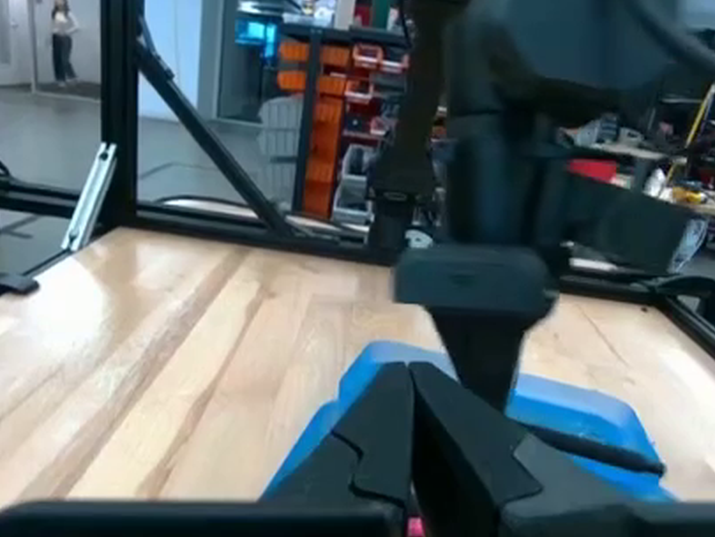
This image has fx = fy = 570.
viewer distance to the surface at column 699, row 338 (mm) = 677
camera proximity the surface at column 203, row 302 vs the surface at column 361, row 52 = surface at column 203, row 302
range to the surface at column 639, row 68 (mm) = 189
distance from camera to the surface at column 260, row 310 (mm) = 580
farther from lens, the surface at column 209, row 396 or the surface at column 115, row 124 = surface at column 115, row 124
the surface at column 209, row 396 / the surface at column 639, row 68 distance (mm) = 348
